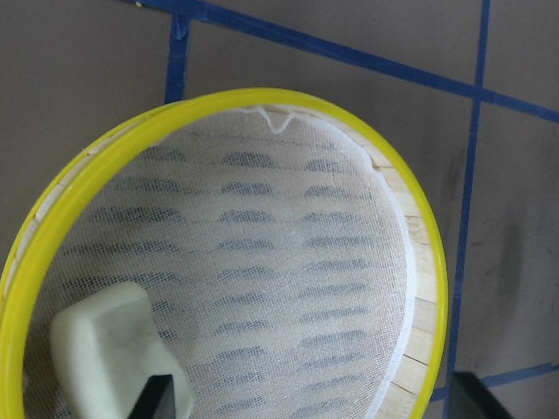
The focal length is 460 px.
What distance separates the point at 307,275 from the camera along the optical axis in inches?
10.54

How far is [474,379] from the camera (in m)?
0.14

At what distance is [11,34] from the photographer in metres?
0.20

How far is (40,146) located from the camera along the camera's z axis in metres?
0.20

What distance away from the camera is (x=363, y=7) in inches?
11.68

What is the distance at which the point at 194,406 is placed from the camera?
23.8 cm

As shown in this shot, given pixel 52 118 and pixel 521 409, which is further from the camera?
pixel 521 409

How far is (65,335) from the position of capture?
0.589 feet

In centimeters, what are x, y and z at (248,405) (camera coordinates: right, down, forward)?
(-1.7, 10.9, 25.5)

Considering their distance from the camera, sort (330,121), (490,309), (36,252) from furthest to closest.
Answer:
(490,309)
(330,121)
(36,252)

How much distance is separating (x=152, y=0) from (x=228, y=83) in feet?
0.18

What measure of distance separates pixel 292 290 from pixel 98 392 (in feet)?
0.39

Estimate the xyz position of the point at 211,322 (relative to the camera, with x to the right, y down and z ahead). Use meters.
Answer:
(-0.035, 0.059, 0.241)

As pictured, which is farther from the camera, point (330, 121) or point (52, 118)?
point (330, 121)

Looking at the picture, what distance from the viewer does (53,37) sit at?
0.20 metres

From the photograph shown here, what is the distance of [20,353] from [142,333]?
0.06 metres

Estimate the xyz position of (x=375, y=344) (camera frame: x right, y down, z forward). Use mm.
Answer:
(59, 83, 284)

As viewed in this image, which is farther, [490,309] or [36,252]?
[490,309]

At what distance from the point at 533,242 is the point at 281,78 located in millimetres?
292

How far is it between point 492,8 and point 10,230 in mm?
368

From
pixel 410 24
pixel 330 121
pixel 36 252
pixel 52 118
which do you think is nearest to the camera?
pixel 36 252

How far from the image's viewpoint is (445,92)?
0.34 m

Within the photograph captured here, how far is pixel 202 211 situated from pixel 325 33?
0.14 m
